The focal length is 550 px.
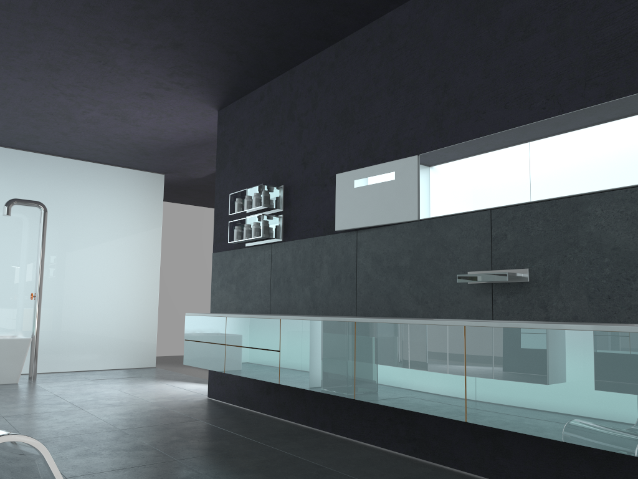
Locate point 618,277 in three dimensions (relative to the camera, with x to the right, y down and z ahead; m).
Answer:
(1.73, 0.15, 3.19)

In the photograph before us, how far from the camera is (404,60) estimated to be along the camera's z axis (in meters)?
4.73

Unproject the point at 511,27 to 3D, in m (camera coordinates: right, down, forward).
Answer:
(1.37, -1.59, 3.91)

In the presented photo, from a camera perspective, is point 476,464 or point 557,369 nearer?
point 557,369

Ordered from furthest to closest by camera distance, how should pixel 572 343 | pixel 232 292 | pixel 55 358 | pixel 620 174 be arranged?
pixel 55 358 > pixel 232 292 > pixel 620 174 > pixel 572 343

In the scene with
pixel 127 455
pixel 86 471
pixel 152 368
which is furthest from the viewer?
pixel 152 368

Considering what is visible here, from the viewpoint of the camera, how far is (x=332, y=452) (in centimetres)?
444

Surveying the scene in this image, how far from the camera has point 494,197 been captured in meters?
3.87

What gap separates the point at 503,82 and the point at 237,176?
3781 millimetres

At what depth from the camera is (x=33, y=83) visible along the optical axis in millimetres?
6622

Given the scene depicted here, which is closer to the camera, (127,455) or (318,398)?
(127,455)

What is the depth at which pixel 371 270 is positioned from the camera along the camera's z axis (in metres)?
4.83

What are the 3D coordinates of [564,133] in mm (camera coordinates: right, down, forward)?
(1555, -745, 3496)

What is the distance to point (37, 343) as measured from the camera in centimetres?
868

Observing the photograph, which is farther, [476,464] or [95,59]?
[95,59]

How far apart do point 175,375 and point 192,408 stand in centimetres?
320

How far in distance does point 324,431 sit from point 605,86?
145 inches

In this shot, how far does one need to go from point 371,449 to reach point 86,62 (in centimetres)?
497

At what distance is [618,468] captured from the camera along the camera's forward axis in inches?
123

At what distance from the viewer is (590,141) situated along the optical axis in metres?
3.36

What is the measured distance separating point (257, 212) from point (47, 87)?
3087 millimetres

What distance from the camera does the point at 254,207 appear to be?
20.0 feet

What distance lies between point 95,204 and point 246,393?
559 cm
